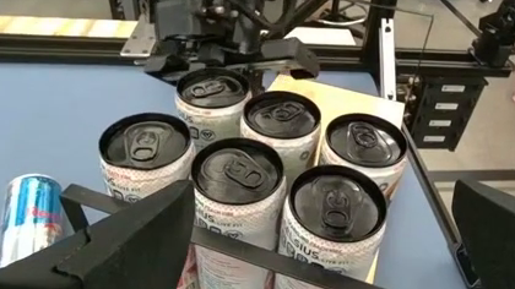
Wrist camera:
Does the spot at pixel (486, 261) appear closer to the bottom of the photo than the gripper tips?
Yes.
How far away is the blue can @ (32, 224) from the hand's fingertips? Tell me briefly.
About 35.7 cm from the blue can @ (32, 224).
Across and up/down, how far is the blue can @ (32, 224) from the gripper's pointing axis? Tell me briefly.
You'd move 24.6 cm left and 15.0 cm down.
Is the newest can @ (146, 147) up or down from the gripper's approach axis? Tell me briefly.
Move down.
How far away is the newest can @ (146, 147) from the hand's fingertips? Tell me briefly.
About 15.7 cm from the newest can @ (146, 147).
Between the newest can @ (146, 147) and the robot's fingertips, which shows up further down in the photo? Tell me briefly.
In the photo, the robot's fingertips appear further down.
